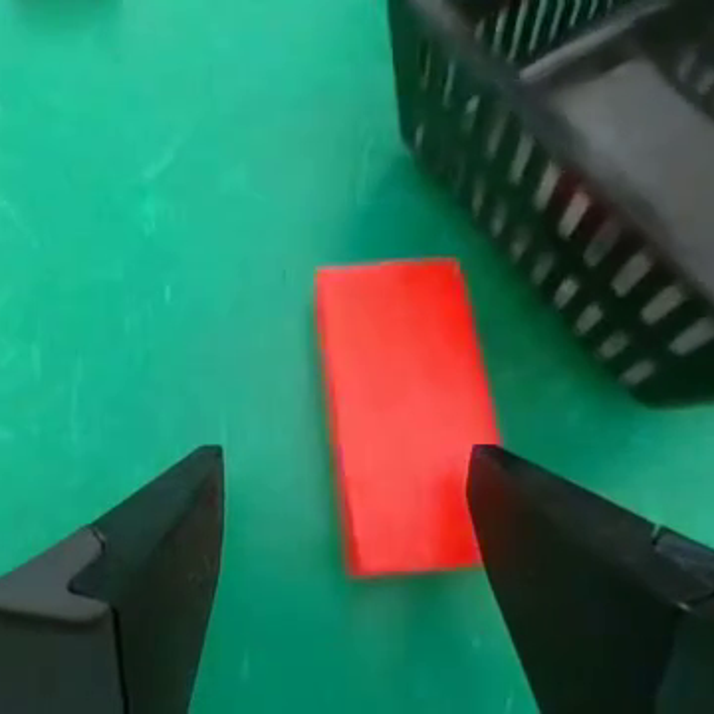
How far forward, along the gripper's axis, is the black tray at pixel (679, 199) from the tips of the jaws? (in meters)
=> 0.062 m
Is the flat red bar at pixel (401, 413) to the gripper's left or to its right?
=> right
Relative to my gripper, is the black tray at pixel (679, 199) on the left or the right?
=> right
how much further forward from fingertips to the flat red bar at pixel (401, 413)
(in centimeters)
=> 1.3 cm
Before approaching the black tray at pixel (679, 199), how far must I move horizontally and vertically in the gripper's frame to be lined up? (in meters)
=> right: 0.085 m and up: 0.038 m
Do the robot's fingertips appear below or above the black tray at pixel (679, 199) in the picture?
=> below
